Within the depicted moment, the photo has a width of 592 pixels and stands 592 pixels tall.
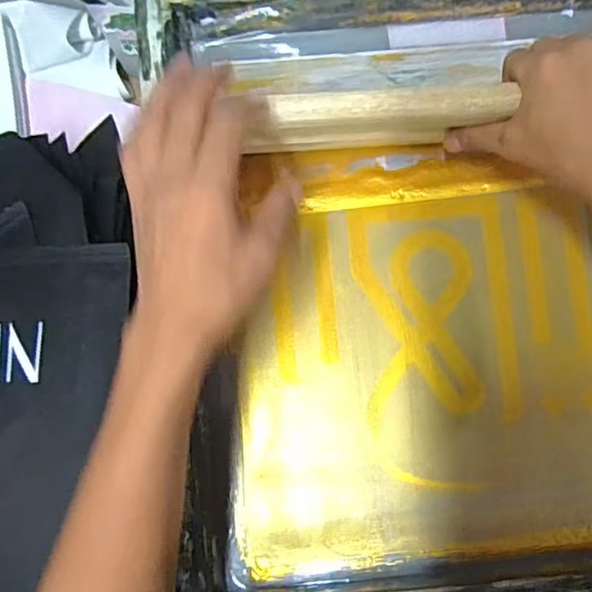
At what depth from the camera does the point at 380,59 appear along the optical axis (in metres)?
0.515

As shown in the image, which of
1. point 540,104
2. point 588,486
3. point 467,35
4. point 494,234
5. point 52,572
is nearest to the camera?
point 52,572

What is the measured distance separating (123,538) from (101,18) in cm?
56.7

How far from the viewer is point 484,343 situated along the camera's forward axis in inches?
16.54

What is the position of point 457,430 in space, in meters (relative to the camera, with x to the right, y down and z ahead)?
(0.140, 0.116, 0.407)

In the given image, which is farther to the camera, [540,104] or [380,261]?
[380,261]

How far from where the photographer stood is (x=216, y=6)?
0.500 metres

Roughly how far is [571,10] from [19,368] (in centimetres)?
61.9

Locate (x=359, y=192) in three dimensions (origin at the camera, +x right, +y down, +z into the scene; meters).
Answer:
(0.060, -0.091, 0.475)

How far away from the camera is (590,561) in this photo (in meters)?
0.347

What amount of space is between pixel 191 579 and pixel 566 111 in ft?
1.385

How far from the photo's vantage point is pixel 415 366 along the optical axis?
426 mm

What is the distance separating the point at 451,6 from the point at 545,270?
25.3 centimetres

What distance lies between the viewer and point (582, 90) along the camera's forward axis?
0.321 metres

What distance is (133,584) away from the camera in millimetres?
276

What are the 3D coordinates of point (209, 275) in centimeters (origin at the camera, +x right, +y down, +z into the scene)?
(-4.7, -0.9, 30.2)

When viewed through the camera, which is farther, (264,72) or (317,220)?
(264,72)

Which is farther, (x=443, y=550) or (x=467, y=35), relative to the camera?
(x=467, y=35)

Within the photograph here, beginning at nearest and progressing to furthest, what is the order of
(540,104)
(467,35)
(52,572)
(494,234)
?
(52,572), (540,104), (494,234), (467,35)

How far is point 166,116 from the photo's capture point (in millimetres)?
322

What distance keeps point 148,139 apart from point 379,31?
29.3 cm

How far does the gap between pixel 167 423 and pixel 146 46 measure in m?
0.341

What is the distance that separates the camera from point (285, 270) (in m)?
0.463
